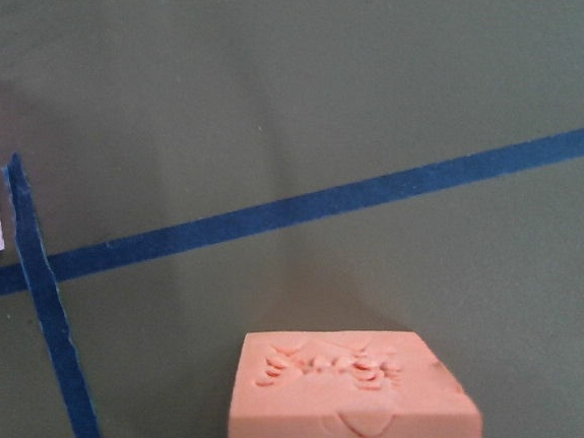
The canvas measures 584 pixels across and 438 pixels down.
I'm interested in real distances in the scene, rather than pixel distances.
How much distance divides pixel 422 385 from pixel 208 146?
0.101 meters

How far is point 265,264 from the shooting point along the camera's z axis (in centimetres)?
16.8

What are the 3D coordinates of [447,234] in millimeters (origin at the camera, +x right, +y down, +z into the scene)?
(56, 5, 169)

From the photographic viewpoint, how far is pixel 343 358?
0.479ft

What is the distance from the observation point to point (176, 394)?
171 mm

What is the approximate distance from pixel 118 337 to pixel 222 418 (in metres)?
0.048

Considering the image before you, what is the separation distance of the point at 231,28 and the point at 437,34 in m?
0.071

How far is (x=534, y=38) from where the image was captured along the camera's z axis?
0.532 ft

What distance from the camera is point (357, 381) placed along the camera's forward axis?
13.0 centimetres

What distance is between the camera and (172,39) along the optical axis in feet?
0.521

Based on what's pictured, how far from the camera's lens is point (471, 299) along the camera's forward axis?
171mm

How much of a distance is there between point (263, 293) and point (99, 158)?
2.90 inches

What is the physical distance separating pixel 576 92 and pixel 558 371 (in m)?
0.102

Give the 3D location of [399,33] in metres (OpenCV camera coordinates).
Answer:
(0.037, -0.064, 0.161)

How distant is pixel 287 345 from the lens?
15.8cm

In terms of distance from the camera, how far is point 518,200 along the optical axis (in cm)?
16.8

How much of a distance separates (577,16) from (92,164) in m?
0.176

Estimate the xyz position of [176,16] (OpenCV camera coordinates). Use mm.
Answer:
(-39, -68, 158)
